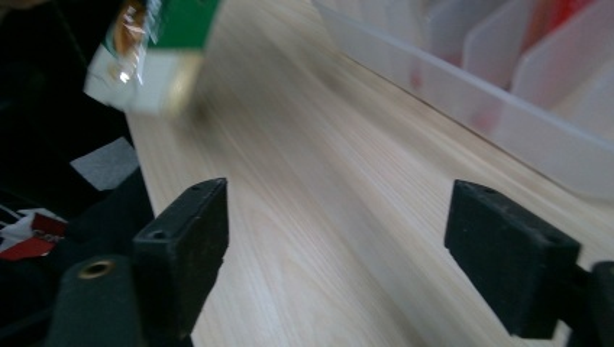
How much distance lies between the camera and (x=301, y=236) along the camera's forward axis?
189mm

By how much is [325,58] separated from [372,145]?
103 mm

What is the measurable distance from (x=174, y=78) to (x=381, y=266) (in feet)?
0.54

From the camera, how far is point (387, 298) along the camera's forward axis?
15.5 centimetres

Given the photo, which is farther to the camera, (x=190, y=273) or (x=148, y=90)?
(x=148, y=90)

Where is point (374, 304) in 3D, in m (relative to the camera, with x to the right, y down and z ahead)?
(0.034, 0.065, 0.156)

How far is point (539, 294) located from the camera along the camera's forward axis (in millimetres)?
63

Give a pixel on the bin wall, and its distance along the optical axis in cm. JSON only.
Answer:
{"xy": [522, 109], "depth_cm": 12.4}

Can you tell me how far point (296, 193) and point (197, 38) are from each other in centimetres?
11.5

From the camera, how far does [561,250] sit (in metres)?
0.06

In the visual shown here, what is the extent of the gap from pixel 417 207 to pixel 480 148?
4.9cm

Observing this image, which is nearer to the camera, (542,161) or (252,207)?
(542,161)

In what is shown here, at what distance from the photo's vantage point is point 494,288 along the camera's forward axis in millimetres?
75

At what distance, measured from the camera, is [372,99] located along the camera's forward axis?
0.22 m

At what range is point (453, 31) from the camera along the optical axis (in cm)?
16.8

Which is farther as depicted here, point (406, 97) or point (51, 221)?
point (51, 221)

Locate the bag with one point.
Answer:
(155, 44)

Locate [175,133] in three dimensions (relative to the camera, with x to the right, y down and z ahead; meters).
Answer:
(-0.119, -0.036, 0.287)

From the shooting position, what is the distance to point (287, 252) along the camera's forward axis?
18.7 centimetres
